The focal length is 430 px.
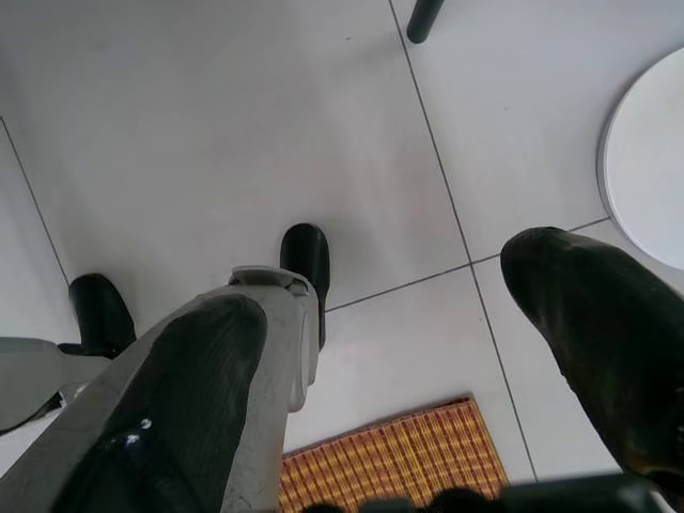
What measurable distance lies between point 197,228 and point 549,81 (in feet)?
1.74

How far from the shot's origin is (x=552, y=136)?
598 mm

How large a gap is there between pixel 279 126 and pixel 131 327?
0.35 m

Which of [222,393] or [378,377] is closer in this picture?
[222,393]

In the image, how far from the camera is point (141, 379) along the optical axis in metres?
0.07

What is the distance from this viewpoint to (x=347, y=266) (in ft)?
2.02

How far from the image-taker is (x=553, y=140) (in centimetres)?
59.9

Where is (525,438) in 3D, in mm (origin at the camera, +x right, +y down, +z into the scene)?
(270, 276, 636)

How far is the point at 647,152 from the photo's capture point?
1.911 feet

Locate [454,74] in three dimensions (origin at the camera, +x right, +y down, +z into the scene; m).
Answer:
(0.153, -0.242, 0.590)

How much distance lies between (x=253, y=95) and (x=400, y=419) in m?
0.50

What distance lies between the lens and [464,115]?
0.59 m

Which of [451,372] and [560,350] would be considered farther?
[451,372]

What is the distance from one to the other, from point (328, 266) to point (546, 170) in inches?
13.03

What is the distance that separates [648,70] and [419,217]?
35.9 cm

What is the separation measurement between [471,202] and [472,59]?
0.20 metres

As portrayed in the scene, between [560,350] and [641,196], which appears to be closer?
[560,350]

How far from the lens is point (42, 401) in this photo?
0.42m

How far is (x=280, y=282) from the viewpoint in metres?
0.51

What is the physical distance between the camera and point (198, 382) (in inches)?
2.75

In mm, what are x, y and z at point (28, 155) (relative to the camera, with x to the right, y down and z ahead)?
(-438, -134, 602)
